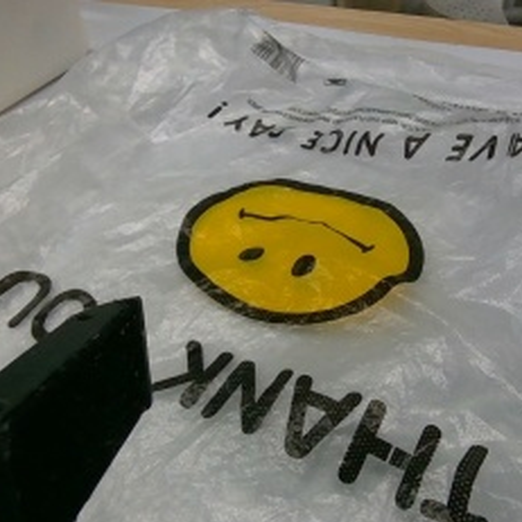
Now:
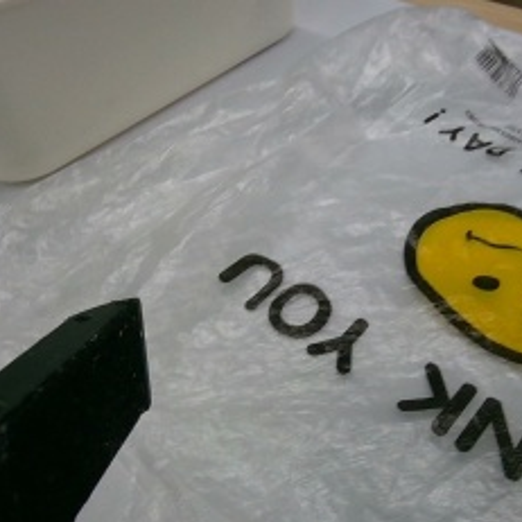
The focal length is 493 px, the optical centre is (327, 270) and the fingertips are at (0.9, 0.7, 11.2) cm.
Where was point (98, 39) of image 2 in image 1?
out of view
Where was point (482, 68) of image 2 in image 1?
[260, 59]
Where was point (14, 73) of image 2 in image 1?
out of view
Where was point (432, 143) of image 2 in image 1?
[217, 135]
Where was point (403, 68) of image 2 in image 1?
[180, 69]
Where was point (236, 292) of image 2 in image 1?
out of view
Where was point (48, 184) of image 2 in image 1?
out of view
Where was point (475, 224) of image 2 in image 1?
[249, 202]
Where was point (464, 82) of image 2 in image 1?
[243, 74]
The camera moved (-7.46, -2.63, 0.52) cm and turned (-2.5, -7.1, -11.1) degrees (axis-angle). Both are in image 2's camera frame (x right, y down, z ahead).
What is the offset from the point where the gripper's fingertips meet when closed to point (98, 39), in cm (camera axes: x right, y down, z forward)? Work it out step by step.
In image 1: out of view, so can't triangulate
Estimated depth ≈ 25.7 cm
Right of the camera ≈ -12.1 cm
Down from the camera ≈ -12.2 cm
Offset = (right, down, depth) − fingertips = (-12.1, -12.2, 25.7) − (0.9, 0.7, 11.2) = (-13.0, -12.9, 14.5) cm
If I closed now, would that point be between the fingertips? no
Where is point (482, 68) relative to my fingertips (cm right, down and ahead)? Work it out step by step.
In image 1: (260, 59)
Lens distortion: small
Without the rotation = (260, 59) rotated by (2.5, 7.1, 11.1) degrees = (365, 31)
Shift in x = 365 − 482 = -117 px
Pixels from centre = 365 − 327 = 38 px
Depth = (focal length × move right − pixels from centre × move ahead) ÷ shift = (493 × (-7.46) − 38 × 0.52) ÷ (-117) = (-3677.78 − 19.76) ÷ (-117) = -3697.54 ÷ (-117) = 31.6 cm
Right of the camera = (x − centre x) × depth ÷ focal length = (482 − 327) × 31.6 ÷ 493 = 9.9 cm
Down from the camera = (y − centre y) × depth ÷ focal length = (68 − 270) × 31.6 ÷ 493 = -12.9 cm
Offset = (right, down, depth) − fingertips = (9.9, -12.9, 31.6) − (0.9, 0.7, 11.2) = (9.0, -13.6, 20.4) cm
If I closed now, would that point be between the fingertips? no
